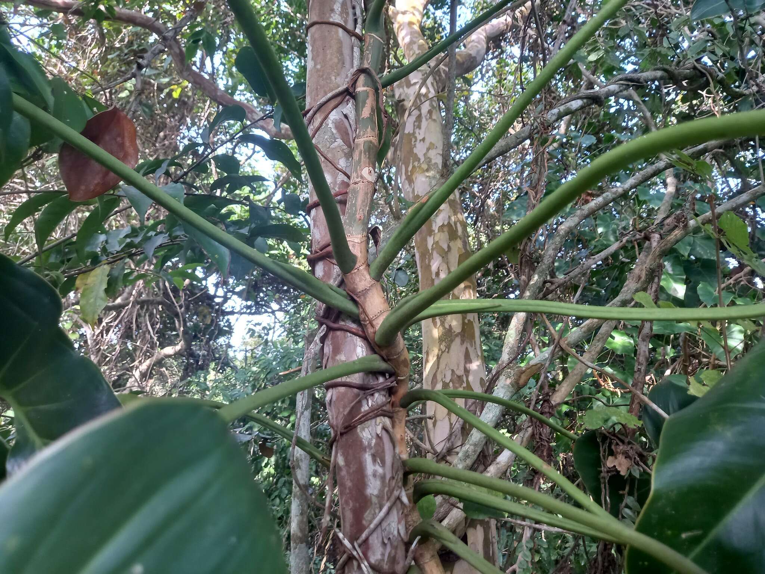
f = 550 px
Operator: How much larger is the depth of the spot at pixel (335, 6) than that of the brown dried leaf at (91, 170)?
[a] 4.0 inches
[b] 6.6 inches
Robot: [a]
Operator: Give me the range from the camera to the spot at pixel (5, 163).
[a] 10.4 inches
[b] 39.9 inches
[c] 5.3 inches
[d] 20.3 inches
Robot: [d]
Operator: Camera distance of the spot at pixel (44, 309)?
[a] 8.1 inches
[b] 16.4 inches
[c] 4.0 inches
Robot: [b]
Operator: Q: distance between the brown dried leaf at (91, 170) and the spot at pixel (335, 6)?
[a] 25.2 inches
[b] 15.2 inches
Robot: [b]
